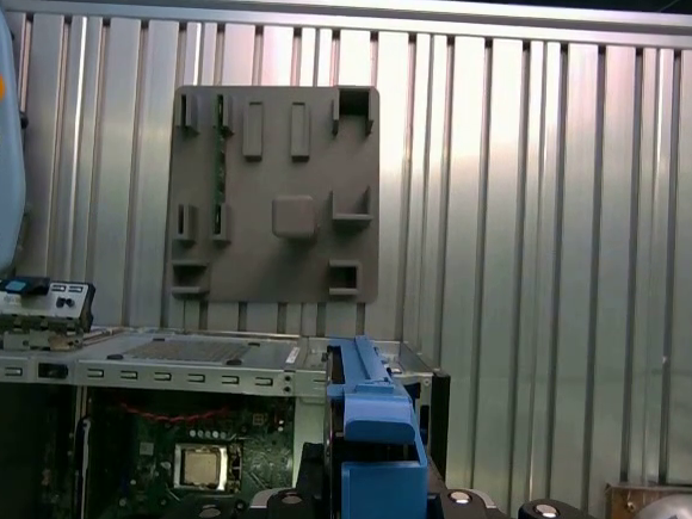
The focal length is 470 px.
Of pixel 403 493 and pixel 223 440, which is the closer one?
pixel 403 493

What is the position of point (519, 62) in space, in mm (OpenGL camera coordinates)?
(181, 205, -495)

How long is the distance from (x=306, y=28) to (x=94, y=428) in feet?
1.409

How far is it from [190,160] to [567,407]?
1.499 feet

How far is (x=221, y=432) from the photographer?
1.459 ft

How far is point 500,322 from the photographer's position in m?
0.483

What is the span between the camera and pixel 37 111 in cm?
47.3

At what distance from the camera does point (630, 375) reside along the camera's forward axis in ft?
1.591

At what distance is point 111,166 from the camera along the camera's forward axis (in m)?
0.474

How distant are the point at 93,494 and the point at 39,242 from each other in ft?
0.821

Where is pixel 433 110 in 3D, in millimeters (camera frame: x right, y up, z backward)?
(90, 154, -490)

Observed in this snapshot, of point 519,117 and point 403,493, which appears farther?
point 519,117

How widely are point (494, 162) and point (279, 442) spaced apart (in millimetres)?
353

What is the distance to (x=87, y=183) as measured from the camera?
1.550ft

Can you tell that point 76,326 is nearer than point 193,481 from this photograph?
Yes

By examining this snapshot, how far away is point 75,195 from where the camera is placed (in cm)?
47.2

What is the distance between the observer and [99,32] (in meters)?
0.479
